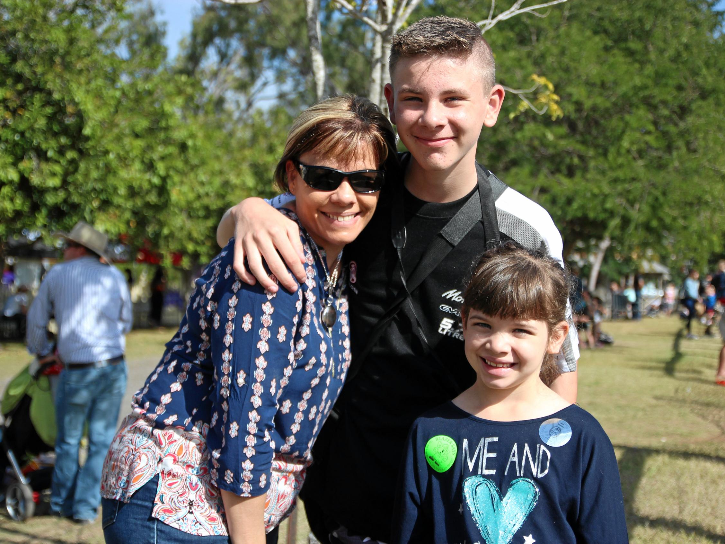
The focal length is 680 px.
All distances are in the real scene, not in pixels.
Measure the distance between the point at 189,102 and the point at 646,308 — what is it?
2895 cm

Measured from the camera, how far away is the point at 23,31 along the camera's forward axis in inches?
538

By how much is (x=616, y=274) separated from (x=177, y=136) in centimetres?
2974

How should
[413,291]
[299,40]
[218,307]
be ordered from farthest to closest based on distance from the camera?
[299,40]
[413,291]
[218,307]

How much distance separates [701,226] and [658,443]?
33.1ft

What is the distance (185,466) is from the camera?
177cm

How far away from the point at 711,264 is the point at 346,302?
167 ft

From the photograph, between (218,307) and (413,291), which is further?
(413,291)

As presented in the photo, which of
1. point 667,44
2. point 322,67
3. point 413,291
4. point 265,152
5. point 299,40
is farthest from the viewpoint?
point 299,40

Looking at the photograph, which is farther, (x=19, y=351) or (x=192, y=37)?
(x=192, y=37)

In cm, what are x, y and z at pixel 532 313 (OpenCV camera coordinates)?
(46, 11, 184)

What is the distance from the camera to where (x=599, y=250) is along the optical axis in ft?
93.4

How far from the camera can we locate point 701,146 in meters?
16.4

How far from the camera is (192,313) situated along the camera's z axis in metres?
1.81

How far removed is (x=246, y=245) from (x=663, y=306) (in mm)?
44166

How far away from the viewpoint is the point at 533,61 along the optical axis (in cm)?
1760

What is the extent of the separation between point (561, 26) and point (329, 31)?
41.1 feet

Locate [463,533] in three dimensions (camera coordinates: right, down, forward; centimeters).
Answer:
(26, 68, 178)

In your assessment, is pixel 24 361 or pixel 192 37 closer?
pixel 24 361

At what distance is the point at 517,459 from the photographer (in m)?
1.78

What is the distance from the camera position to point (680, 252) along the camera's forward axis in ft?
53.8

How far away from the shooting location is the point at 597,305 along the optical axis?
63.3 ft

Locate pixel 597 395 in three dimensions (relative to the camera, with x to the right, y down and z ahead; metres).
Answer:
(3.61, 1.89, 10.40)
